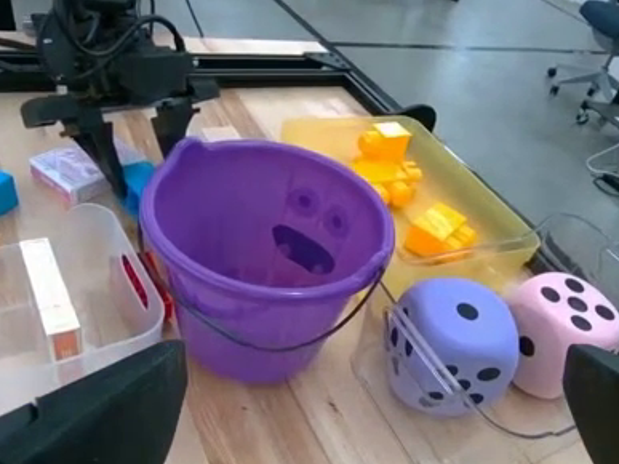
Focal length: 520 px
Question: Explaining to a person looking back at the camera: is the pink die seen at (565,314) on their left or right relative to the purple die seen at (455,312)?
Answer: left

Question: Which one, the purple die seen at (455,312) or the pink die seen at (565,314), is not the leftmost of the two?
Answer: the pink die

